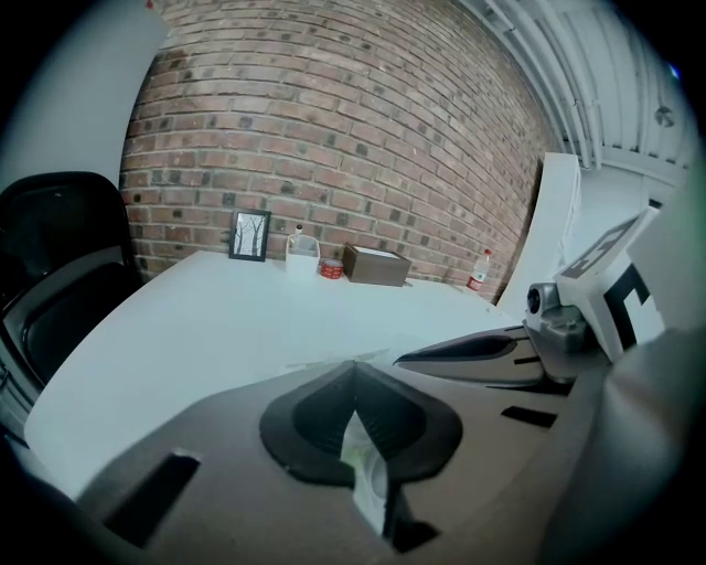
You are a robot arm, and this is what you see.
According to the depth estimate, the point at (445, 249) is 73 centimeters from the camera.
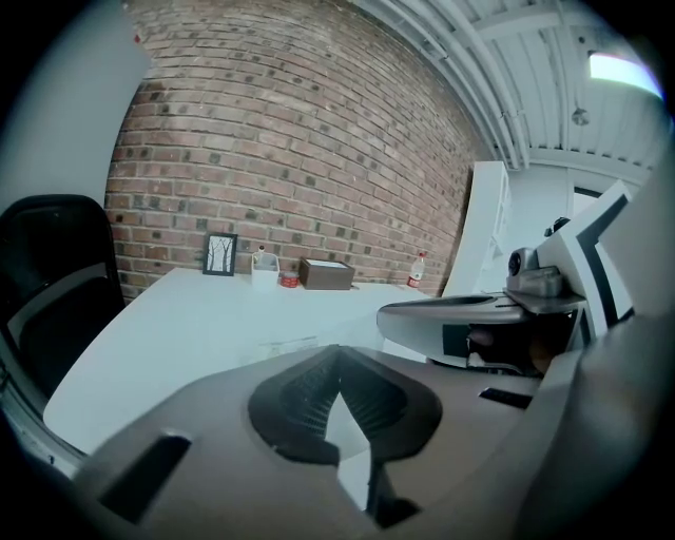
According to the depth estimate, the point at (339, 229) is 70 centimeters from the camera.
